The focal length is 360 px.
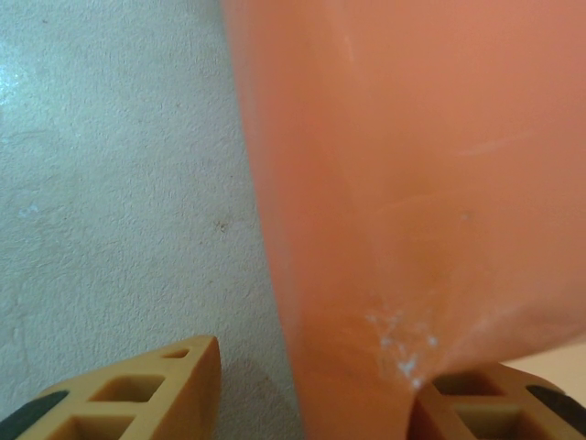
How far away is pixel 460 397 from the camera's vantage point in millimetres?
60

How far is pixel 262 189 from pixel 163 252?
0.113 feet

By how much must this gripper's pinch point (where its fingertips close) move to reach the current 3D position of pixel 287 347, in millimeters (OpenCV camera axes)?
(-1, 2, 6)

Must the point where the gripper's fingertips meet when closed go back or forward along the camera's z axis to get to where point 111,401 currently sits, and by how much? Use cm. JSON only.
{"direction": "back", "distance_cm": 2.5}

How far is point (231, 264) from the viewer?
0.104 m

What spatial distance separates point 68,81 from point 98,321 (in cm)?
7.7

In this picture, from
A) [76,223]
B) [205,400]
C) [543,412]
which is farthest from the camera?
[76,223]

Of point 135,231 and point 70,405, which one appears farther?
point 135,231

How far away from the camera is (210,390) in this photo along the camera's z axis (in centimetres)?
8.5

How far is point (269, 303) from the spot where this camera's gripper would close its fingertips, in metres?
0.015

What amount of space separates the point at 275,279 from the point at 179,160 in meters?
0.047

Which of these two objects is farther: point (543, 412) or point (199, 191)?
point (199, 191)

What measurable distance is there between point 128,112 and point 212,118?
1.06 inches

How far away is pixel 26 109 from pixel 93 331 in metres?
0.073

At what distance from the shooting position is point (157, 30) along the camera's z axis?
4.75 inches

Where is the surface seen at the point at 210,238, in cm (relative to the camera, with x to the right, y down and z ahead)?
(-2.3, 0.6, 10.6)

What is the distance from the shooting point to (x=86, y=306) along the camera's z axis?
0.326 ft

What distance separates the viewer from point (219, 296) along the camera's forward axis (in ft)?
0.335

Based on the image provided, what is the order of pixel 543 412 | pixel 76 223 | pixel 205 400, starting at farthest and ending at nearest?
pixel 76 223
pixel 205 400
pixel 543 412

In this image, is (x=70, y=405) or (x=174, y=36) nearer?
(x=70, y=405)

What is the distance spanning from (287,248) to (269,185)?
20 millimetres

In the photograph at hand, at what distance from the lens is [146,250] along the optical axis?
10.4 cm

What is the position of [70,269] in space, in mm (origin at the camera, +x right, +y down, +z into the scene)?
(-63, 15, 101)

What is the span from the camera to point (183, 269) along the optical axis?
0.339 feet

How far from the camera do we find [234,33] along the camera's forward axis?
12.1cm

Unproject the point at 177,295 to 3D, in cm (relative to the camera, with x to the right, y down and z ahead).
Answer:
(-3.2, 2.2, 10.2)

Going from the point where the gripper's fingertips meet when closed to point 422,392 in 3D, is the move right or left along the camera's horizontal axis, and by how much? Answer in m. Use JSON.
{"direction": "right", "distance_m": 0.023}
